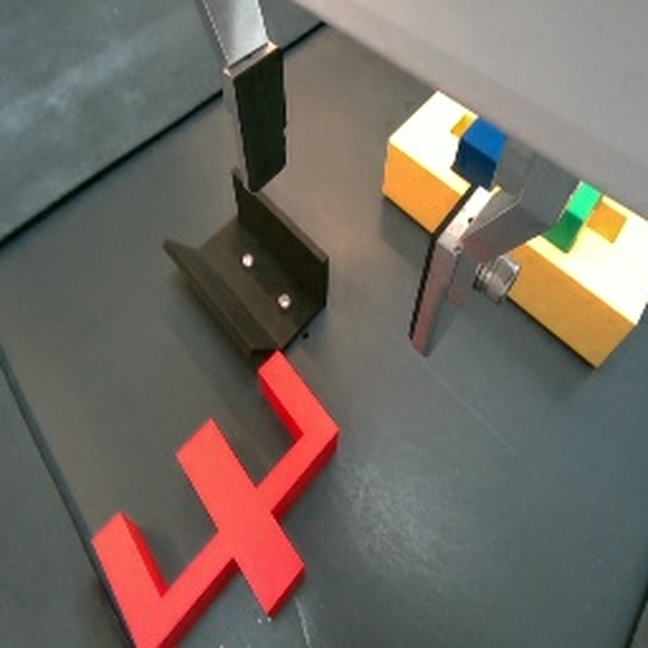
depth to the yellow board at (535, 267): 13 inches
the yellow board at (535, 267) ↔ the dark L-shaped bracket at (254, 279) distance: 10 inches
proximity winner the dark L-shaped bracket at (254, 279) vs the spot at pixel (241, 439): the spot at pixel (241, 439)
